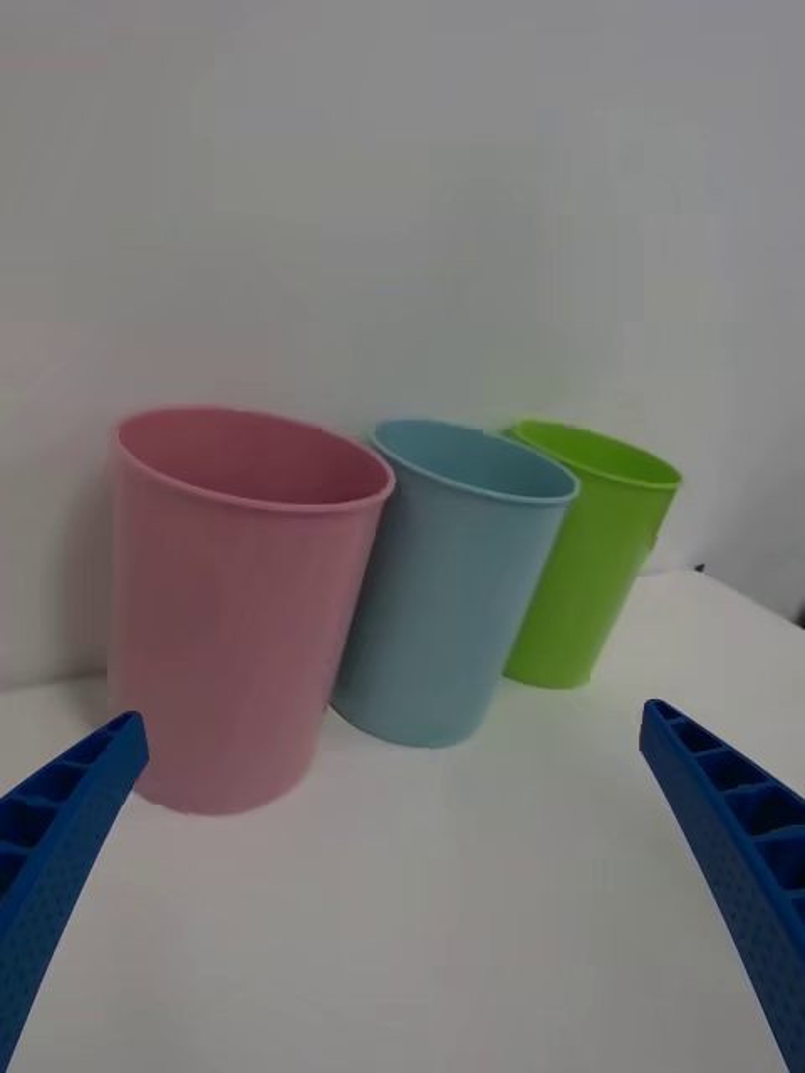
breadth of the pink bin seen at (238, 575) = 140 mm
real length of the pink bin seen at (238, 575) = 265 mm
the pink bin seen at (238, 575) z distance from camera = 344 mm
lens-to-light blue bin seen at (462, 545) distance = 445 mm
